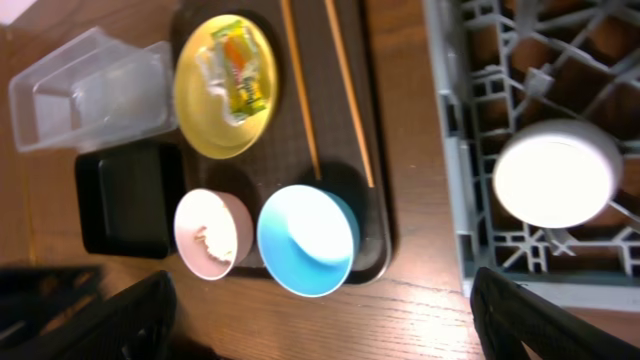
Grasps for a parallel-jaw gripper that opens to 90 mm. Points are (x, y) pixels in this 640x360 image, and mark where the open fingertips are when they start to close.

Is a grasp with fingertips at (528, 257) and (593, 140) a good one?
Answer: No

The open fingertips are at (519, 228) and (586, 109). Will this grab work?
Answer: Yes

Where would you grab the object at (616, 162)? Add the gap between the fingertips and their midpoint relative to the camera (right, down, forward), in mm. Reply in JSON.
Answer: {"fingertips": [[516, 231], [583, 104]], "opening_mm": 88, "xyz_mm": [148, -5, 206]}

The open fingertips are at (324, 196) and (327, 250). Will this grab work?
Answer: No

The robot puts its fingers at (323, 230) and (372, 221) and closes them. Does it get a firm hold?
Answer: Yes

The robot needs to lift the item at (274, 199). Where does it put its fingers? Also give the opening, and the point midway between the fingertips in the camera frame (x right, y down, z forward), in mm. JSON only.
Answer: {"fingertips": [[290, 179], [309, 222]], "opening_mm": 55, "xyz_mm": [-20, 26, 375]}

